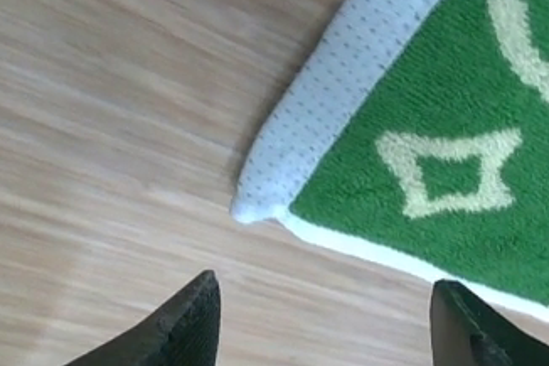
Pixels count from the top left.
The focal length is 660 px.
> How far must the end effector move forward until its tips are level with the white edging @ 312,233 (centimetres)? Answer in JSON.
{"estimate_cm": 3.0}
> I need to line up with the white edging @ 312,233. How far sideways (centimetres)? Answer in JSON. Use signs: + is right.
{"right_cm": -0.5}
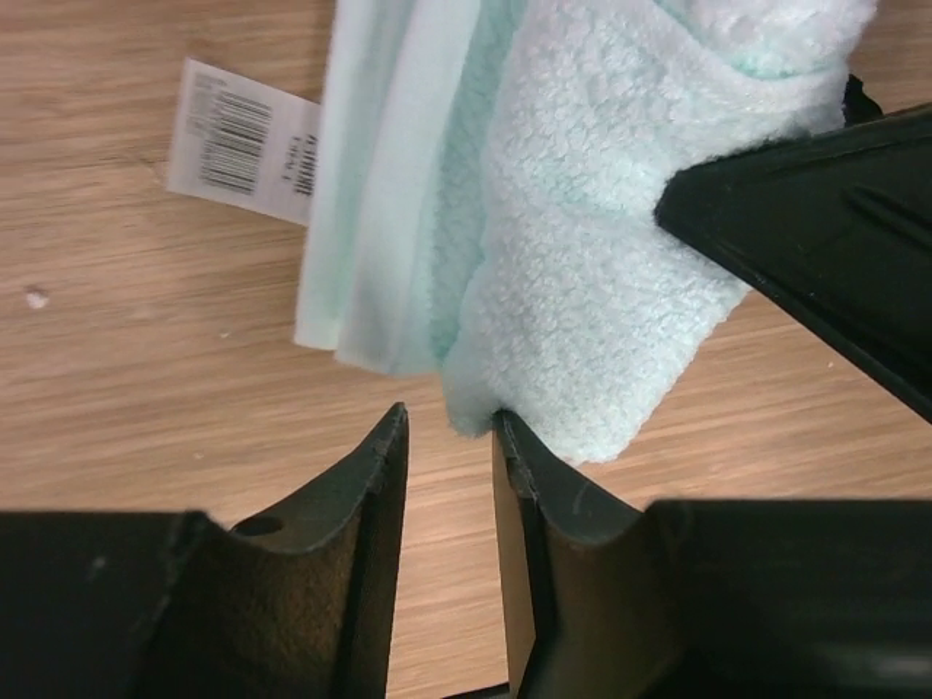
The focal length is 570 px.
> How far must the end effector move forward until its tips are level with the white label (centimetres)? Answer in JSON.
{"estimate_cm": 4.5}
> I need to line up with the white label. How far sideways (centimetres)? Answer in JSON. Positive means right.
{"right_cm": -5.0}
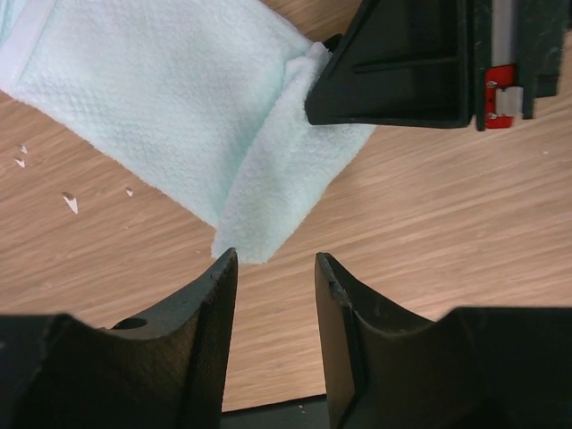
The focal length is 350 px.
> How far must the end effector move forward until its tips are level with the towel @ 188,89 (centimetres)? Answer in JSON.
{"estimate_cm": 9.0}
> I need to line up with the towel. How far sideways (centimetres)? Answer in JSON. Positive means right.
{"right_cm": -4.9}
